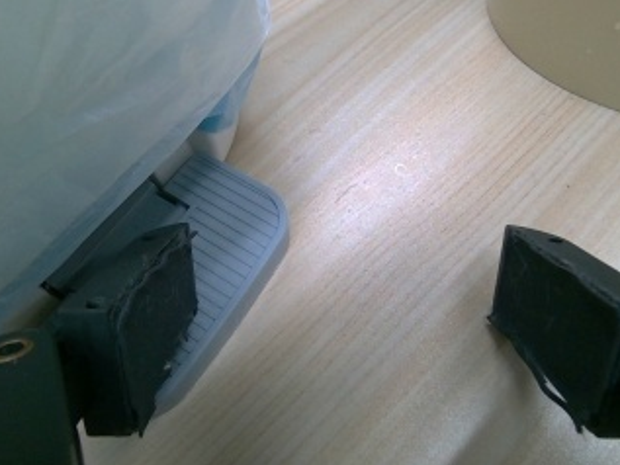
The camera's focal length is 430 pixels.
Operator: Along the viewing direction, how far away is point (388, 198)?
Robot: Approximately 5.2 in.
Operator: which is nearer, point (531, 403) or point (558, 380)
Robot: Point (558, 380).
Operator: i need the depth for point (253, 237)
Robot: Approximately 4.8 in.
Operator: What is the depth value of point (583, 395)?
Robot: Approximately 2.9 in.
